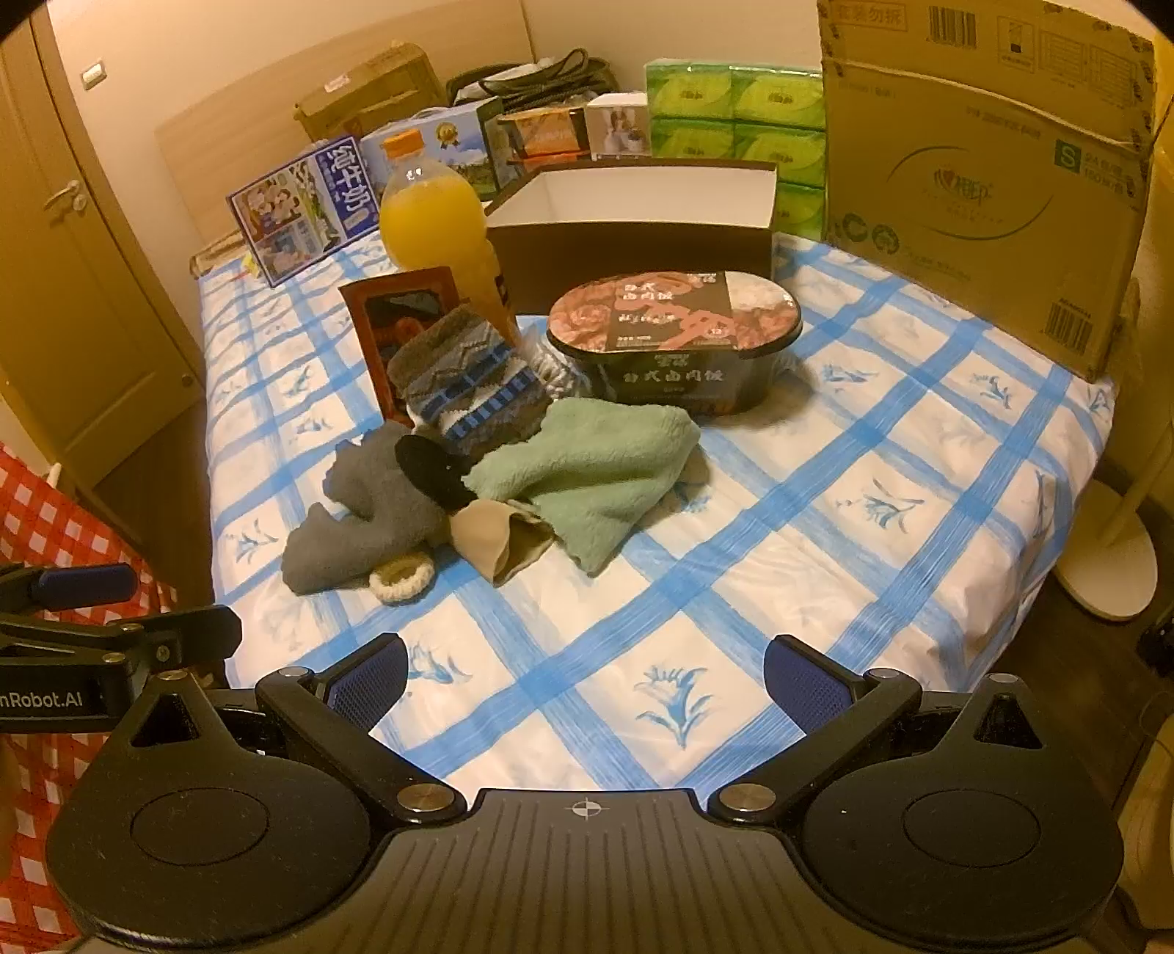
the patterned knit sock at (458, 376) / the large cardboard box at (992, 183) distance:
570 mm
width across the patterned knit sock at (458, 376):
90 mm
